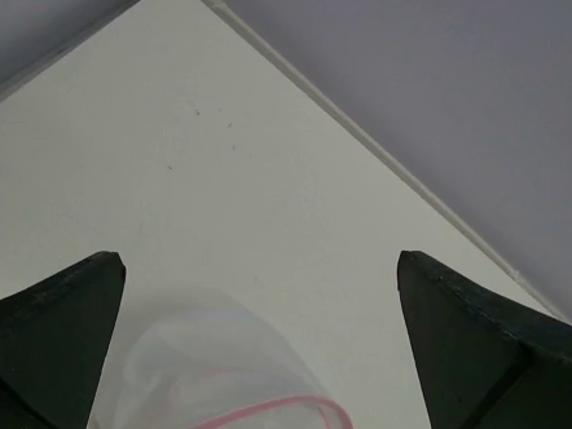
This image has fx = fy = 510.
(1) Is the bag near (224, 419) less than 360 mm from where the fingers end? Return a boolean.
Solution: True
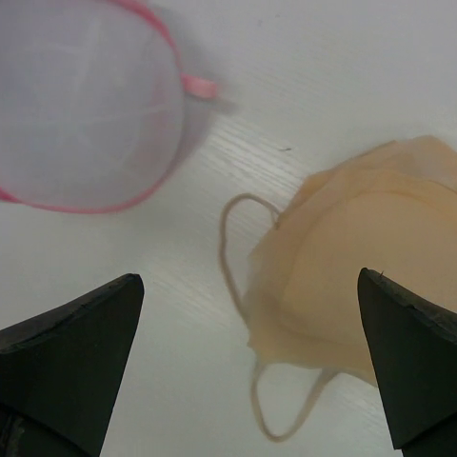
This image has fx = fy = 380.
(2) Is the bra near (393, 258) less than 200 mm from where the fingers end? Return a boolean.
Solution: True
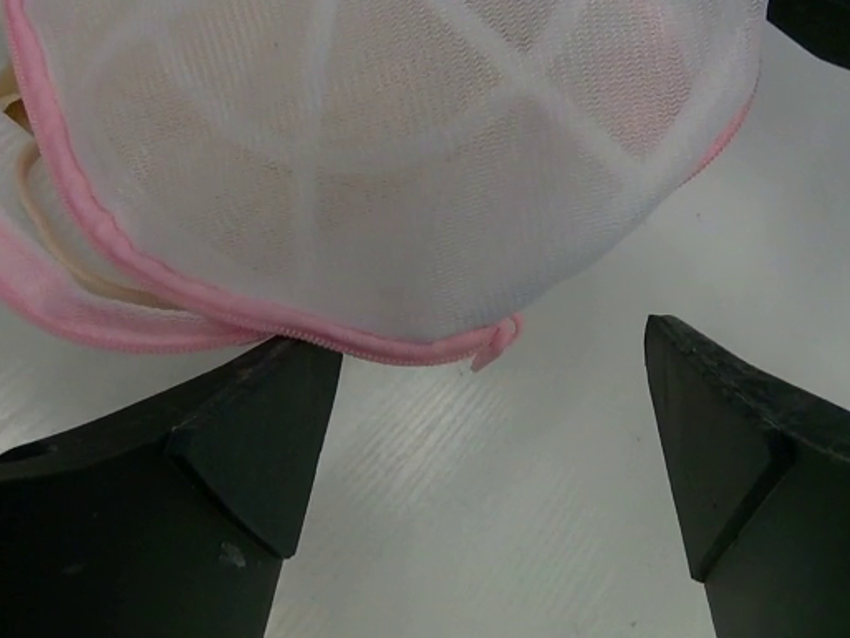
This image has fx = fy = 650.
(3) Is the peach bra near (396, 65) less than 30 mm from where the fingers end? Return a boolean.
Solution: False
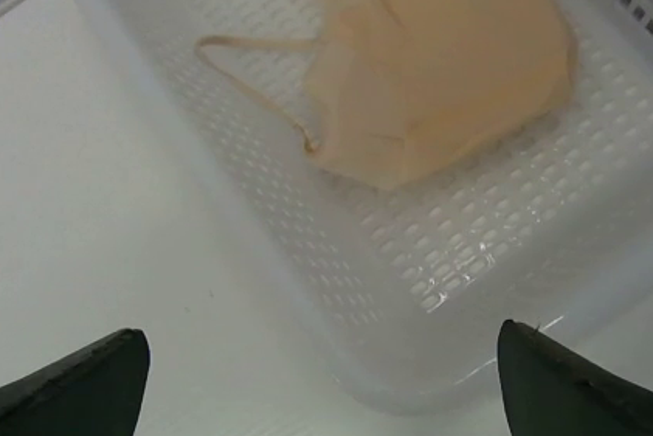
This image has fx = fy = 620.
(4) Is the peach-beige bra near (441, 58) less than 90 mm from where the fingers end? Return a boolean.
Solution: False
